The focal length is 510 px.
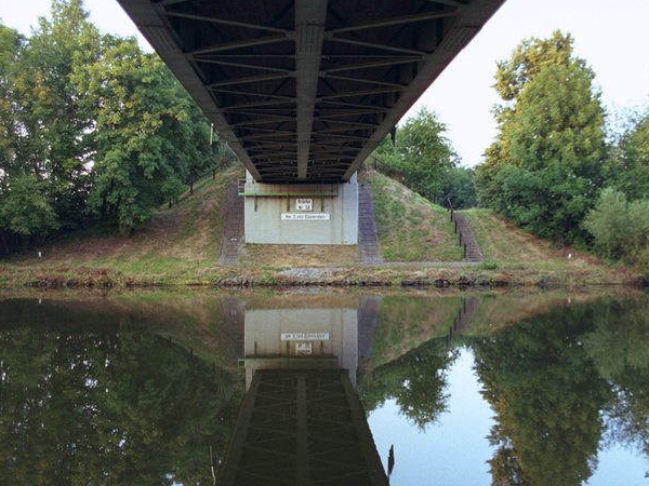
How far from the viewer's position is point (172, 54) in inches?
327

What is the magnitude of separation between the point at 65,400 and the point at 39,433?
1.26m

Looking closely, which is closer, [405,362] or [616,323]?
[405,362]

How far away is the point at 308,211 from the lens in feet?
93.9

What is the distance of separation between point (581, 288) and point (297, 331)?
15.3 m

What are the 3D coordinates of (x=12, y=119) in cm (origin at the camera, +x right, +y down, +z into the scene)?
(-1640, -651, 2626)

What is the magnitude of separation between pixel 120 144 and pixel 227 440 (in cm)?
2353

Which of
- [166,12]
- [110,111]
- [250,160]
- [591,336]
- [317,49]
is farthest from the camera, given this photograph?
[110,111]

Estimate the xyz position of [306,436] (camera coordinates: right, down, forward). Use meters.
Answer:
(-0.20, 2.18, 5.78)

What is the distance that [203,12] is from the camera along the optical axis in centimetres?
782

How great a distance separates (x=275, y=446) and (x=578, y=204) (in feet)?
85.1

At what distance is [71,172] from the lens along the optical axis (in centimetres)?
2788

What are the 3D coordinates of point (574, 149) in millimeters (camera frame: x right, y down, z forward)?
(13660, -5129, 28213)

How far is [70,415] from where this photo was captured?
6.50 m

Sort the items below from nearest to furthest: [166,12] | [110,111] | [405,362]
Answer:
[166,12], [405,362], [110,111]

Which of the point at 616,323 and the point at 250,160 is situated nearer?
the point at 616,323

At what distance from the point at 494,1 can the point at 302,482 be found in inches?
242

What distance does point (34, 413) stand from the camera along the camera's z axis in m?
6.55

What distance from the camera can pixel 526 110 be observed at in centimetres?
2922

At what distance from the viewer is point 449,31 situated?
25.0ft

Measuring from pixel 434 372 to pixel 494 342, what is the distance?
2.94 metres

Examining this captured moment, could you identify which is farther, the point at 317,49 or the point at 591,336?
the point at 591,336

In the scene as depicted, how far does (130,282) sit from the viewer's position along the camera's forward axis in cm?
2295
